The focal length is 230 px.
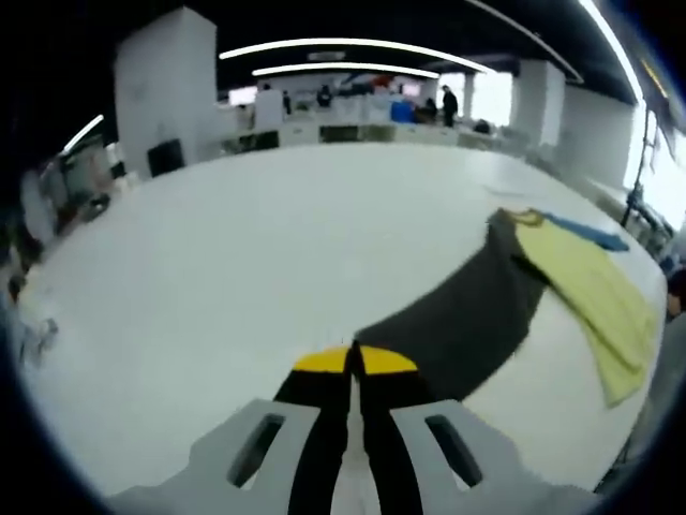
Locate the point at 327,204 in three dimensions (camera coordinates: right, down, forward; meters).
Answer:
(-0.043, -0.082, 0.395)

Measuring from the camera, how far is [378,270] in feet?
0.840

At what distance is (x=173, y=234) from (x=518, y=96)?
549.6cm

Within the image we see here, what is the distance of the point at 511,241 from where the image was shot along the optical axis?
0.968 feet

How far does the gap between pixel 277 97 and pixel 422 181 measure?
2042mm

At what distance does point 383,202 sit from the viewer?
0.406m

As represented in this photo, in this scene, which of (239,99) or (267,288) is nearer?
(267,288)

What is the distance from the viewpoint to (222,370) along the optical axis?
0.150 m

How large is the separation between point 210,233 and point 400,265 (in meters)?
0.300

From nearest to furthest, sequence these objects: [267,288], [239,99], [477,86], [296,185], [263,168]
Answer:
[267,288]
[296,185]
[263,168]
[239,99]
[477,86]

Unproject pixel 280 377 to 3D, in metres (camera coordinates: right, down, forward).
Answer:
(-0.056, 0.099, 0.153)

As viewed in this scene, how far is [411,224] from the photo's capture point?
34.0cm

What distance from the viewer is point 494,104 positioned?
12.774ft

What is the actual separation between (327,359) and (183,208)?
513mm

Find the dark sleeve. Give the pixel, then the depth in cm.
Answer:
(472, 322), 18.2 cm

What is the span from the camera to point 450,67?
4.424 metres

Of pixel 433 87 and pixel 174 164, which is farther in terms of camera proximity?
pixel 433 87

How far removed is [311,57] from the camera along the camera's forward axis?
172.61 inches
